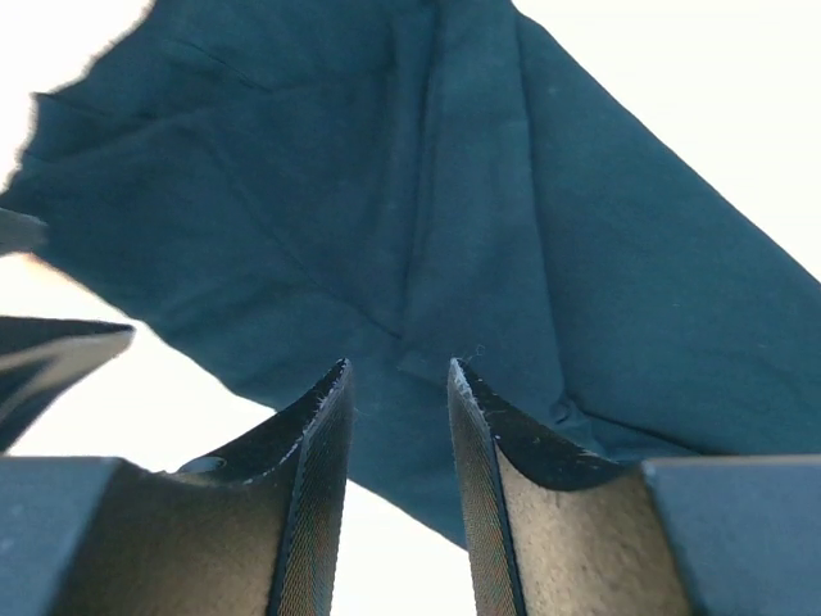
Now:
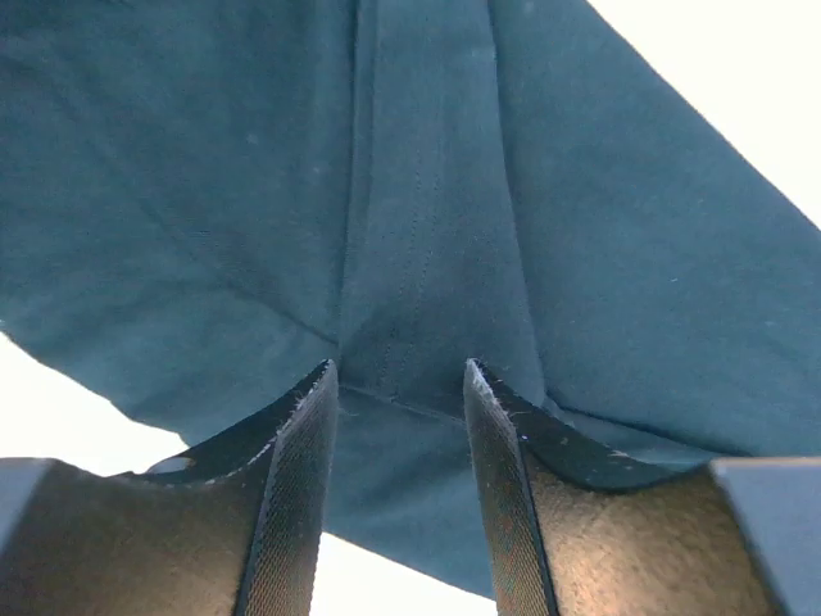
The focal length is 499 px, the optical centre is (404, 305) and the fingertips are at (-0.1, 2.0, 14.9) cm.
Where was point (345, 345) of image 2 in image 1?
[406, 341]
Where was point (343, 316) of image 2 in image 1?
[405, 318]
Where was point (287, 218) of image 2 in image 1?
[368, 240]
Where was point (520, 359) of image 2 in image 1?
[543, 366]
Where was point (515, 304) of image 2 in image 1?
[541, 319]
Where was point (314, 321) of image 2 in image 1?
[385, 320]
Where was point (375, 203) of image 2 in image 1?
[433, 231]
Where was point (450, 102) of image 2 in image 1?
[493, 158]
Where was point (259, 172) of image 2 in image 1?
[348, 206]
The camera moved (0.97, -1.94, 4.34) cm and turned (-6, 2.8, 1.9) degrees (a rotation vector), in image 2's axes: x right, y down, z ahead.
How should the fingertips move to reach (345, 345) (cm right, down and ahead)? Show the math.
In image 1: (406, 341)
Lens distortion: small
With the camera's turn undone = (406, 341) rotated by (6, -2.8, -1.9) degrees = (382, 289)
Parallax in y = 289 − 345 = -56 px
Pixels from centre = 289 − 305 = -16 px
Depth = (focal length × move down − pixels from centre × move ahead) ÷ parallax = (499 × (-1.94) − (-16) × 4.34) ÷ (-56) = (-968.06 − (-69.44)) ÷ (-56) = -898.62 ÷ (-56) = 16.0 cm
Right of the camera = (x − centre x) × depth ÷ focal length = (345 − 404) × 16.0 ÷ 499 = -1.9 cm
Down from the camera = (y − centre y) × depth ÷ focal length = (345 − 305) × 16.0 ÷ 499 = 1.3 cm
Offset = (right, down, depth) − fingertips = (-1.9, 1.3, 16.0) − (-0.1, 2.0, 14.9) = (-1.8, -0.7, 1.1) cm
Would closing now pinch that exact spot? maybe
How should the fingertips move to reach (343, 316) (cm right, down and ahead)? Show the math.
In image 1: (405, 318)
Lens distortion: small
With the camera's turn undone = (405, 318) rotated by (6, -2.8, -1.9) degrees = (380, 266)
Parallax in y = 266 − 316 = -50 px
Pixels from centre = 266 − 305 = -39 px
Depth = (focal length × move down − pixels from centre × move ahead) ÷ parallax = (499 × (-1.94) − (-39) × 4.34) ÷ (-50) = (-968.06 − (-169.26)) ÷ (-50) = -798.8 ÷ (-50) = 16.0 cm
Right of the camera = (x − centre x) × depth ÷ focal length = (343 − 404) × 16.0 ÷ 499 = -2.0 cm
Down from the camera = (y − centre y) × depth ÷ focal length = (316 − 305) × 16.0 ÷ 499 = 0.4 cm
Offset = (right, down, depth) − fingertips = (-2.0, 0.4, 16.0) − (-0.1, 2.0, 14.9) = (-1.9, -1.6, 1.1) cm
Would closing now pinch that exact spot? no
